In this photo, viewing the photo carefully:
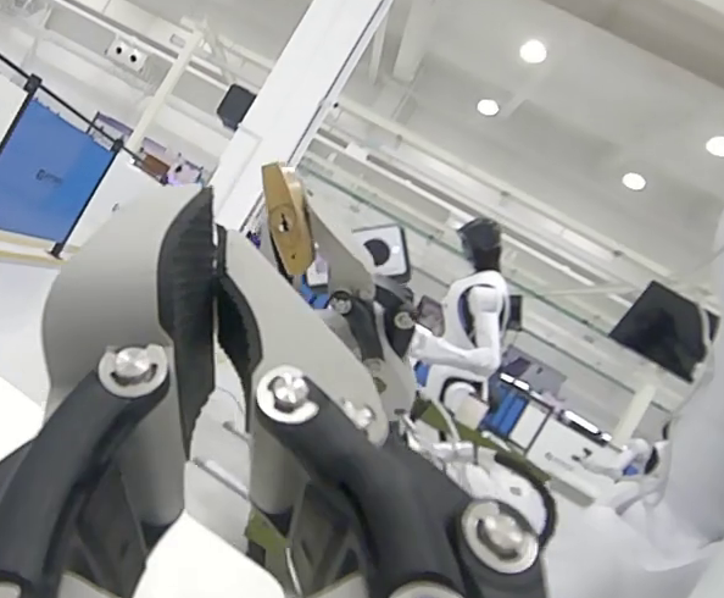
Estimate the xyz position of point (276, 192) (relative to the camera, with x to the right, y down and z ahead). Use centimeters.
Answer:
(-3.3, -4.2, 22.6)

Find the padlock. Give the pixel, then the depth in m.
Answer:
(288, 228), 0.231 m

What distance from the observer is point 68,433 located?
0.075 metres

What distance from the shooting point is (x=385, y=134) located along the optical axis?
620.3cm

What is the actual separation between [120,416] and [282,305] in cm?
4.0

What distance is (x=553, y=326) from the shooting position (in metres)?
6.206

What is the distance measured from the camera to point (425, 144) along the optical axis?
609.5cm

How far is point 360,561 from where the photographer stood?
7.6cm

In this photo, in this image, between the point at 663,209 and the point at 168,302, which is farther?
the point at 663,209

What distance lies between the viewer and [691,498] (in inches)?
20.25

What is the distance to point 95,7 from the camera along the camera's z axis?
5559mm

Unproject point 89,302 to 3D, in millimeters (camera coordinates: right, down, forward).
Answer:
(-46, 1, 94)

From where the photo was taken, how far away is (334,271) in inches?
9.99

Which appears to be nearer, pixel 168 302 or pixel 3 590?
pixel 3 590

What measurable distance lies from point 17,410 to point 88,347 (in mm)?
688

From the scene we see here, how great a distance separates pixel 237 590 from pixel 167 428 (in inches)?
24.81

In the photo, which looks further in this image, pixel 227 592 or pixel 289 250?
pixel 227 592

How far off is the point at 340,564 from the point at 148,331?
0.150 feet
